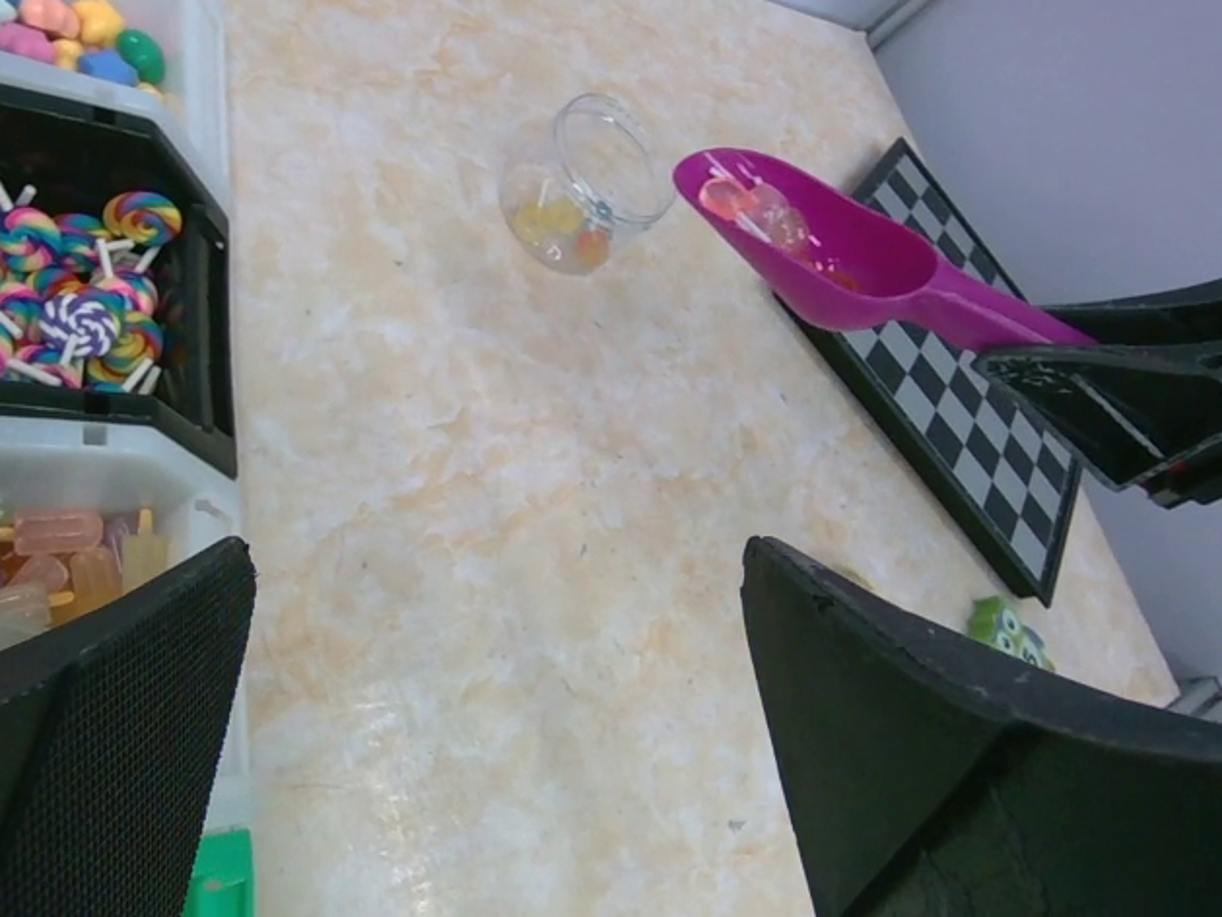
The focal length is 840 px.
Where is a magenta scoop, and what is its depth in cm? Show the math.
Location: (857, 274)
Endpoints: (674, 175), (990, 346)
Apparent span = sqrt((990 - 674)**2 + (346 - 175)**2) = 359 px
Physical span ~ 15.7 cm
Distance = focal length * physical span / apparent span = 840 * 15.7 / 359 = 36.7 cm
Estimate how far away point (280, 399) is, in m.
0.377
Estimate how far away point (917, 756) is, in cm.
8.7
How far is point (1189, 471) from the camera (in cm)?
33.9
